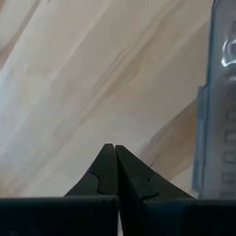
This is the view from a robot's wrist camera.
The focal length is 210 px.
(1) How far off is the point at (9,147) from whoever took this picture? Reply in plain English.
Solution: Roughly 312 mm from the viewpoint.
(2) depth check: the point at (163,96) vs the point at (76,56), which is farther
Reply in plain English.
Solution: The point at (76,56) lies farther out.
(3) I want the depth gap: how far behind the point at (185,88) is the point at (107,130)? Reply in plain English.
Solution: The point at (107,130) sits 37 mm further back.
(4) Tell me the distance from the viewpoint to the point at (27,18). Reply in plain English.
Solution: That's 280 mm.
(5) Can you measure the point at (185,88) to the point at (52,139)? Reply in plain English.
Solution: About 176 mm.
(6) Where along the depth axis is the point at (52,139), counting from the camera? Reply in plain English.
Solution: Depth: 275 mm.
